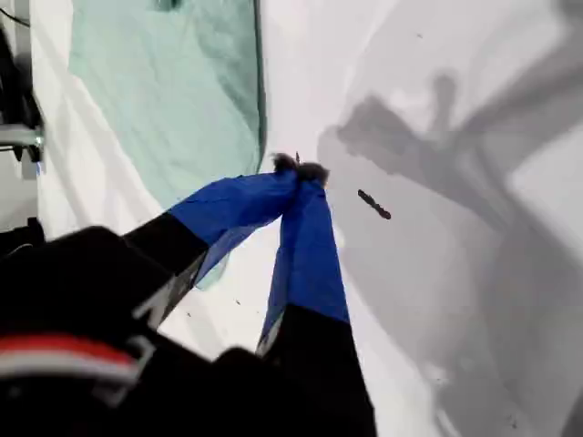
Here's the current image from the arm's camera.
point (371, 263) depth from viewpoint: 14.8cm
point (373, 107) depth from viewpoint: 13.0cm
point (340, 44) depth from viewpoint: 13.5cm
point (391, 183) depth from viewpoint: 13.2cm
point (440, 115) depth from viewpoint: 11.4cm
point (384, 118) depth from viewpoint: 12.8cm
